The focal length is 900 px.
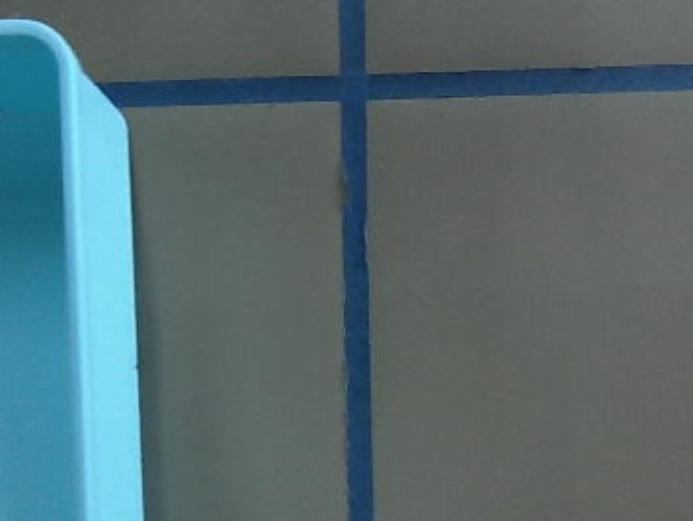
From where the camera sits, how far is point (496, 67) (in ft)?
1.15

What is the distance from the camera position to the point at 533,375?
355 millimetres

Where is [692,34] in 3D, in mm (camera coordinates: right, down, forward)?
(135, -88, 351)

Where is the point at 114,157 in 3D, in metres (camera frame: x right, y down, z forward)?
(-0.082, -0.037, 0.318)

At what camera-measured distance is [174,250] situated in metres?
0.35

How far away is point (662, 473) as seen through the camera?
35.6 centimetres

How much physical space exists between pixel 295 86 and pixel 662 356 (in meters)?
0.18

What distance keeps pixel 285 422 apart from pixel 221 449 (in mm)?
27

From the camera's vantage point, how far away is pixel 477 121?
352 mm

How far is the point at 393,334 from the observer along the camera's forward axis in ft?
1.16

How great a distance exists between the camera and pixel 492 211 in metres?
0.35

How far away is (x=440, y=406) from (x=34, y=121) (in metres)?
0.19

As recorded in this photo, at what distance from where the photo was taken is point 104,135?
0.975 feet

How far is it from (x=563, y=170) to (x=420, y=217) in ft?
0.19

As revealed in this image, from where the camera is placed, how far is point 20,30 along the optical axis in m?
0.25

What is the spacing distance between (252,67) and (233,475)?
6.31 inches

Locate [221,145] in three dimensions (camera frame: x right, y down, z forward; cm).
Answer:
(-4.9, -4.5, 35.2)

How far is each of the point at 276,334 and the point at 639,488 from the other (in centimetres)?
15.4
